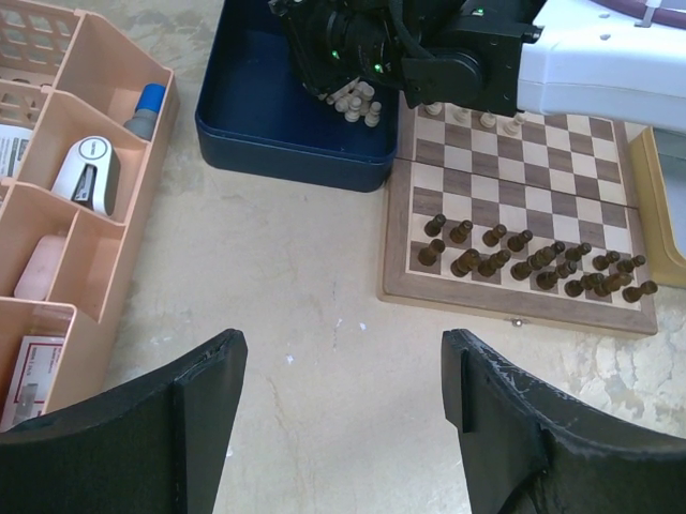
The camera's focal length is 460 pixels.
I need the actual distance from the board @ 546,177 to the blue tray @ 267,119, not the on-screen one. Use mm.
304
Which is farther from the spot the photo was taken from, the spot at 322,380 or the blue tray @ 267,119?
blue tray @ 267,119
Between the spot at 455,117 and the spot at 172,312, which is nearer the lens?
spot at 172,312
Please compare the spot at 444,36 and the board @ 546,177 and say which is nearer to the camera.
spot at 444,36
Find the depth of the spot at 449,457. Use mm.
389
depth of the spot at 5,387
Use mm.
344
